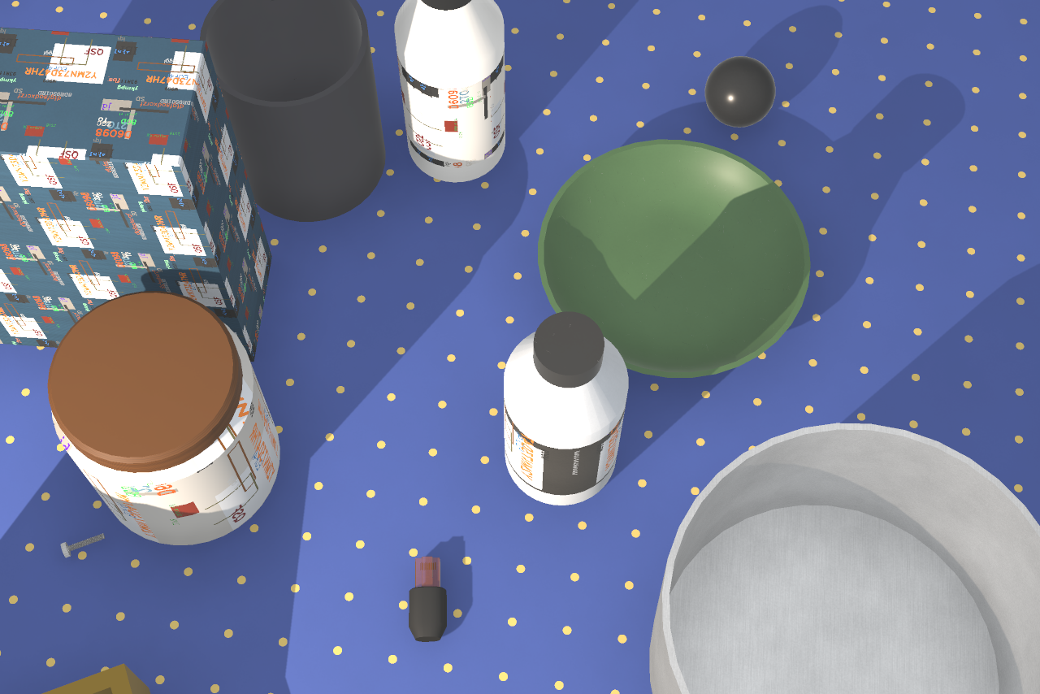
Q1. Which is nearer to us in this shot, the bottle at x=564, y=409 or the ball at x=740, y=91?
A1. That's the bottle.

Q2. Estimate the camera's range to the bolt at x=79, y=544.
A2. Approximately 709 millimetres.

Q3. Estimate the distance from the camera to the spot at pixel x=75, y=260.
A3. Around 669 millimetres.

